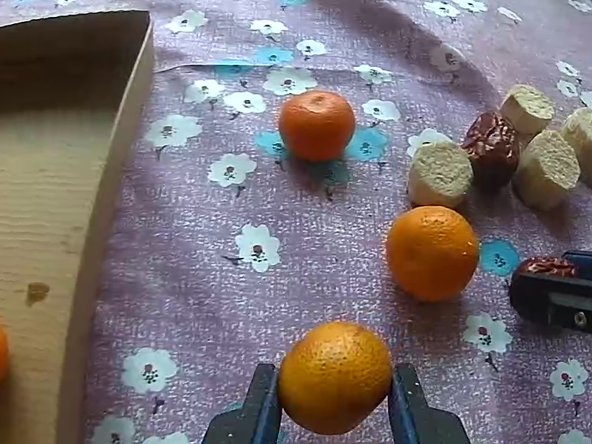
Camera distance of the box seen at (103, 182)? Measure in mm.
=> Roughly 142 mm
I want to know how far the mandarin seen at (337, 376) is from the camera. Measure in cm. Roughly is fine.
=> Roughly 11 cm
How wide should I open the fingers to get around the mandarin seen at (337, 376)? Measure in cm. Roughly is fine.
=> Roughly 3 cm
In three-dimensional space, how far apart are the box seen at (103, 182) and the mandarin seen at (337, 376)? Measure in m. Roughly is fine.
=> Roughly 0.11 m
